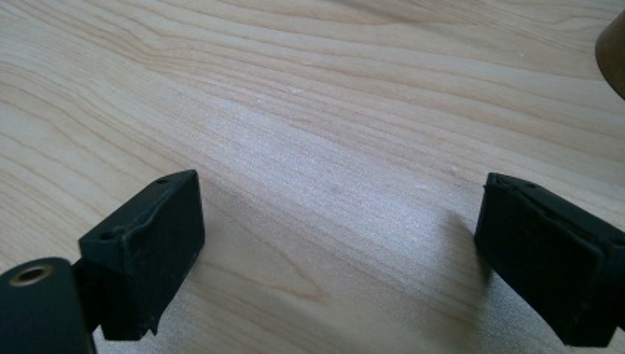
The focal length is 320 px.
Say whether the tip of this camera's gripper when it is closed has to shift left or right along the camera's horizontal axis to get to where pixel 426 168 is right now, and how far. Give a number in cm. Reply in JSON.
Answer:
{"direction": "right", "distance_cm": 3.1}

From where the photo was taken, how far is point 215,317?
8.9 cm

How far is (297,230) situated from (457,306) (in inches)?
2.01

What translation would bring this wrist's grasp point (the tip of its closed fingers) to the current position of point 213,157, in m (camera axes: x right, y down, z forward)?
(-0.044, -0.013, 0.000)

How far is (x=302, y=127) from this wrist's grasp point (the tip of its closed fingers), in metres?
0.03

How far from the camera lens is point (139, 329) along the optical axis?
0.202 ft

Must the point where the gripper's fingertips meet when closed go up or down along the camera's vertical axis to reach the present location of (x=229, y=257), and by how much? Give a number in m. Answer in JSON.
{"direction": "down", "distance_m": 0.018}

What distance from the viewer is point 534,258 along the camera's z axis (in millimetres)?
69

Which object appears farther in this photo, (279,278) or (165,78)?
(165,78)

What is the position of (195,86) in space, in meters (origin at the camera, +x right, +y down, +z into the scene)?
(-0.046, -0.036, 0.127)

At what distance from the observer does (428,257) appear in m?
0.10

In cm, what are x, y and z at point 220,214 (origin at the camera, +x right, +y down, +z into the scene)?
(-2.9, 1.2, 10.3)

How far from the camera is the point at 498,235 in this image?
8.0 cm

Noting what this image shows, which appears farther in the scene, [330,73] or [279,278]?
[330,73]

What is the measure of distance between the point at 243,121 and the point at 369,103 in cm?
4.8

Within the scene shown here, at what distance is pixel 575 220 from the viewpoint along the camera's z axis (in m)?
0.06

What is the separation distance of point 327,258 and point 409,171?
1.61 inches

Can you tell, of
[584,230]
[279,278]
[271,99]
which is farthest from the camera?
[271,99]

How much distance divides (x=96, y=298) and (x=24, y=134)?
97 mm

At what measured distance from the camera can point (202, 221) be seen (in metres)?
0.10

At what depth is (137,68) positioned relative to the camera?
0.432 ft

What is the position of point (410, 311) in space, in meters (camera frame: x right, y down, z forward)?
(0.028, 0.038, 0.090)

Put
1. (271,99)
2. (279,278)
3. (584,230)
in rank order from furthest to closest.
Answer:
(271,99), (279,278), (584,230)

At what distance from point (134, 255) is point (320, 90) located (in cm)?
9.0

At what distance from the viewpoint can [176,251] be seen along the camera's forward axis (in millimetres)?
74

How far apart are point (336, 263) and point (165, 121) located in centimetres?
8.1

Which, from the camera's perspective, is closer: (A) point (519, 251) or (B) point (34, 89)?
(A) point (519, 251)
